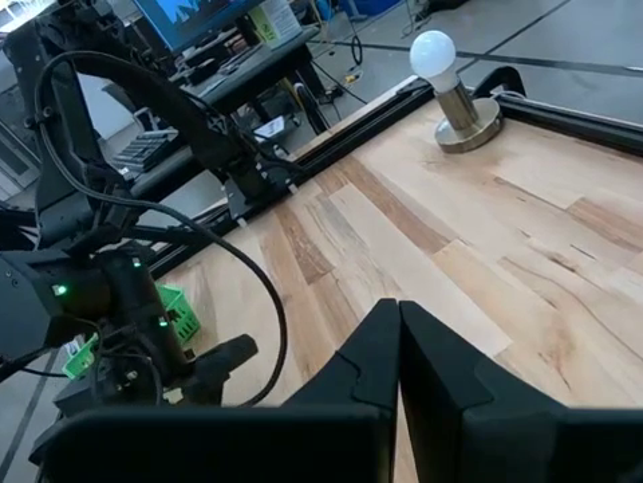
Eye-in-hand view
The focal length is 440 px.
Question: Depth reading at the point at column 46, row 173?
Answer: 41 cm

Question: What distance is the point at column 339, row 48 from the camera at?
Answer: 504 cm

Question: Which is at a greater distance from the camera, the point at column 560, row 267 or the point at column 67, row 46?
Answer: the point at column 67, row 46

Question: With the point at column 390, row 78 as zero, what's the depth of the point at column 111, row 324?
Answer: -331 cm

